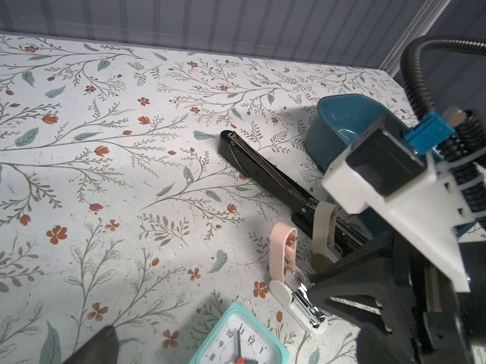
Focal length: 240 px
Picture this frame reflected across its vertical center line. On which side of the beige stapler at (325,224), right or left, does the mint alarm clock at (239,360) land? Answer in JSON.
=> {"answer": "right"}
In the camera image, which way does the gripper travel when it goes straight from the beige stapler at (325,224) over to the mint alarm clock at (239,360): right or left? Answer in JSON.
=> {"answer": "left"}
If a flash went off at the camera, which object would its light reach last, the mint alarm clock at (239,360) or the long black stapler at (264,172)? Answer in JSON.
=> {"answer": "the long black stapler"}
With a depth crop keeping only points farther than some threshold, which of the long black stapler at (264,172) or the mint alarm clock at (239,360) could be kept while the other is removed? Answer in JSON.
=> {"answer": "the long black stapler"}
